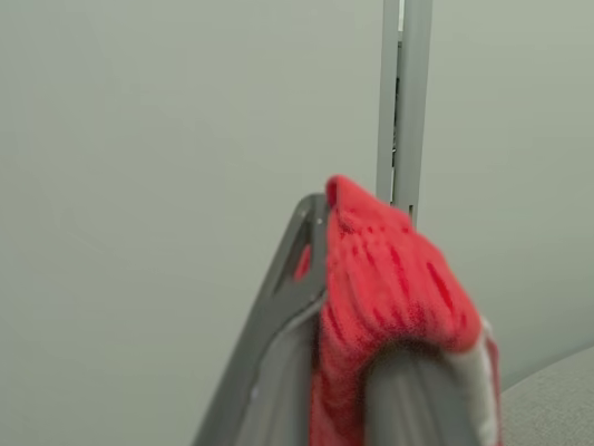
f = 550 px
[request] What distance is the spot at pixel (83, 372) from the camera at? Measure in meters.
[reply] 0.615 m
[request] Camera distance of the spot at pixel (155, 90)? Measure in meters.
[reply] 0.571 m
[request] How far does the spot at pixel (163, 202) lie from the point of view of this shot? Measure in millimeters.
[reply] 611 mm
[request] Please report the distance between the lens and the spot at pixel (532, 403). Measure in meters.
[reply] 0.594 m
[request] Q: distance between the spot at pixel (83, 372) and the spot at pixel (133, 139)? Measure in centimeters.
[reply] 26.2 cm
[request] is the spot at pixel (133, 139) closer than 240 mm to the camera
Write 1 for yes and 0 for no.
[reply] 0
